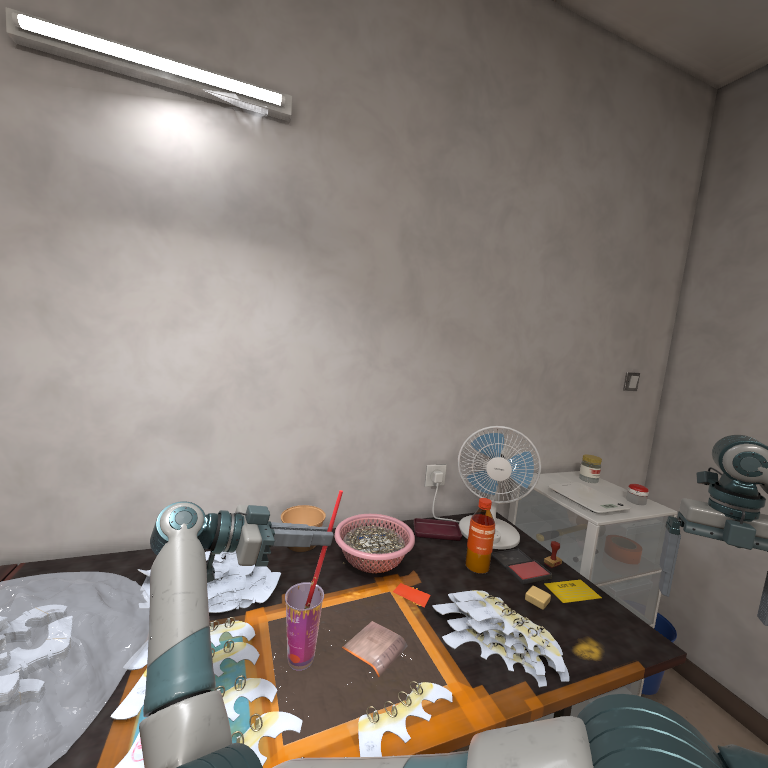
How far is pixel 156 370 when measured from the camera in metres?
1.004

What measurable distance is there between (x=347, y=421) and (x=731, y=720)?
1959 millimetres

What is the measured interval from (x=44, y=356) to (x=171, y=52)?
82.9cm

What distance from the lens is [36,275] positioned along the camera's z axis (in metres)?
0.885

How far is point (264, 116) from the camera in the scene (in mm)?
1004

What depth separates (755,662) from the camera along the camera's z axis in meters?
1.416

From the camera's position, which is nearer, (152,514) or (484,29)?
(152,514)

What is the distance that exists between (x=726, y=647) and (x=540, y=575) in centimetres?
118.8

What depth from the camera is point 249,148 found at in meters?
1.003

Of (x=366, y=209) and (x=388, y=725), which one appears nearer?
(x=388, y=725)

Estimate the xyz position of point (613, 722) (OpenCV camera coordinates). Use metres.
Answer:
(0.172, 0.254, 0.272)

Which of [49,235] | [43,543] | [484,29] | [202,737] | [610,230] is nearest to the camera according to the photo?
[202,737]

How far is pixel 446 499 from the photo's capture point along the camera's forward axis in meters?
1.413

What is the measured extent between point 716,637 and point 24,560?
2.500 m

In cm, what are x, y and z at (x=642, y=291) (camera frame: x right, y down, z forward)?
(115.3, -41.2, 161.9)

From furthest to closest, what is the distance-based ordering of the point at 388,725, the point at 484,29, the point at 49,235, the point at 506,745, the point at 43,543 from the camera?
the point at 484,29, the point at 43,543, the point at 49,235, the point at 388,725, the point at 506,745

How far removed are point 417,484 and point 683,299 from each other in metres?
1.523

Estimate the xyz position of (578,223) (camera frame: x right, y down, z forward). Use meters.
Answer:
(0.771, -0.636, 1.438)

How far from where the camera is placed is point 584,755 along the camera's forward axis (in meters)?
0.256

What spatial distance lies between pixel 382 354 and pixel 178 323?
0.611m

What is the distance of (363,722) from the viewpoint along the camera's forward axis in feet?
2.048

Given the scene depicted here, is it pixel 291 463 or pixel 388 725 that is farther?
pixel 291 463

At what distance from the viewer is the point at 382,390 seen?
125.0 centimetres
